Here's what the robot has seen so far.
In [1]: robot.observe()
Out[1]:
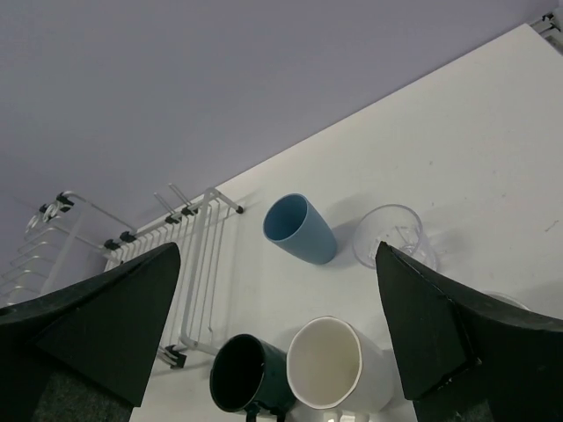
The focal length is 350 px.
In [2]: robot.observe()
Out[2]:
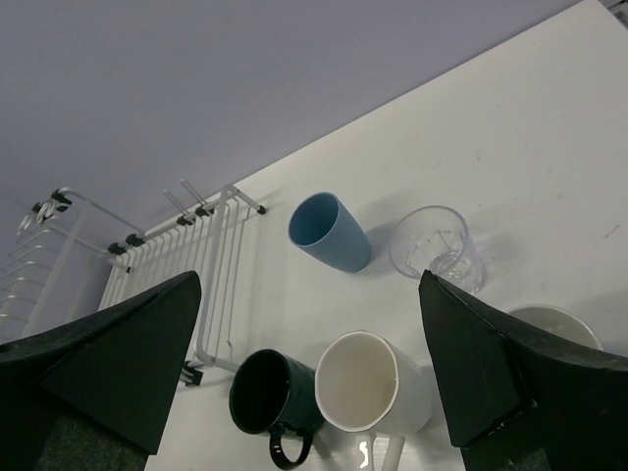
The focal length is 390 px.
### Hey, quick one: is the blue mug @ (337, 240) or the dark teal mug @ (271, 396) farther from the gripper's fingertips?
The dark teal mug.

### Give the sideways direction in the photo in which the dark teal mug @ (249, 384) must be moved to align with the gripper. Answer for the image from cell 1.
Right.

